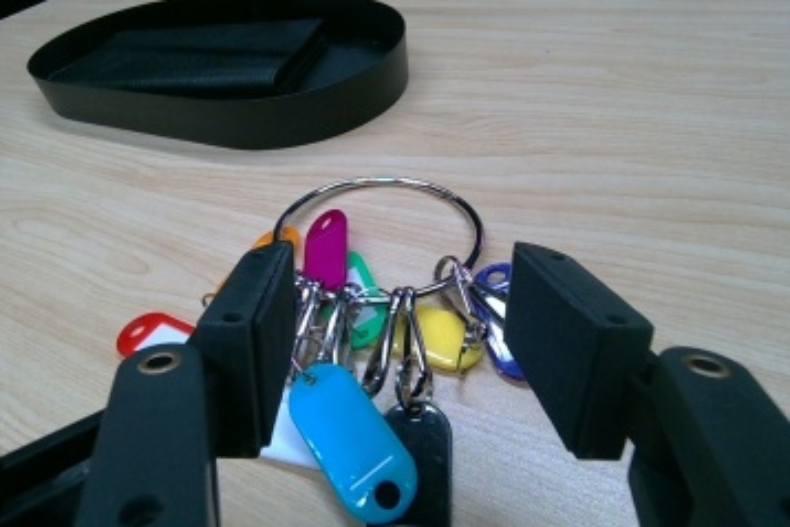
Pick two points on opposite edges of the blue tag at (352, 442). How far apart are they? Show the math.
Physical span ≈ 2.0 cm
Edges: (321, 463), (384, 422)
Span in the image = sqrt((384 - 321)^2 + (463 - 422)^2) = 75 px
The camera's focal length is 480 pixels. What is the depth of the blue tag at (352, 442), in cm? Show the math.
Distance = focal length * physical span / span in the image = 480 * 2.0 / 75 = 12.8 cm
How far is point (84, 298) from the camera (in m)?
0.204
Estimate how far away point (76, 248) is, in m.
0.230
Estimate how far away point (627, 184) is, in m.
0.209
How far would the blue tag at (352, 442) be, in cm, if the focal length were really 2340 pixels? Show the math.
Distance = focal length * physical span / span in the image = 2340 * 2.0 / 75 = 62.4 cm
